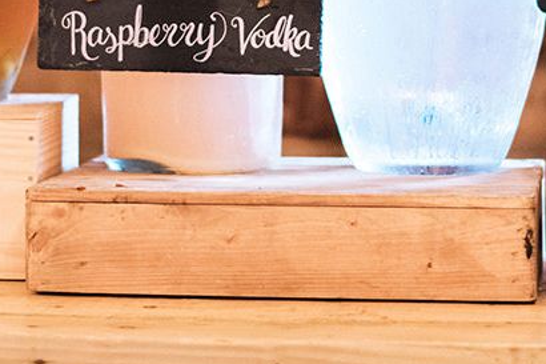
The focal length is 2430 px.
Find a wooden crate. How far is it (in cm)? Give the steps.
Location: (290, 235)
Opposite edges: (31, 231), (538, 235)
Size in pixels = sqrt((538 - 31)**2 + (235 - 231)**2) = 507 px
Physical size ~ 39.8 cm
Distance = focal length * physical size / size in pixels = 2430 * 39.8 / 507 = 190.8 cm
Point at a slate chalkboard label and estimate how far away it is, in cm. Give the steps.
Location: (179, 26)
Opposite edges: (40, 20), (320, 28)
Size in pixels = sqrt((320 - 40)**2 + (28 - 20)**2) = 280 px
Physical size ~ 22.6 cm
Distance = focal length * physical size / size in pixels = 2430 * 22.6 / 280 = 196.1 cm
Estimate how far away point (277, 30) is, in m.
1.944
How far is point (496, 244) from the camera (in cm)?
187.8
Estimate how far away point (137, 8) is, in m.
1.965
